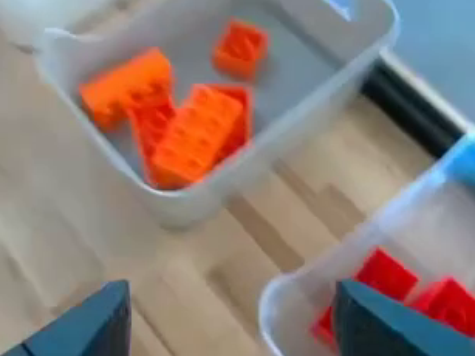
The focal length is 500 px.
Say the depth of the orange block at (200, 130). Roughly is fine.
13 inches.
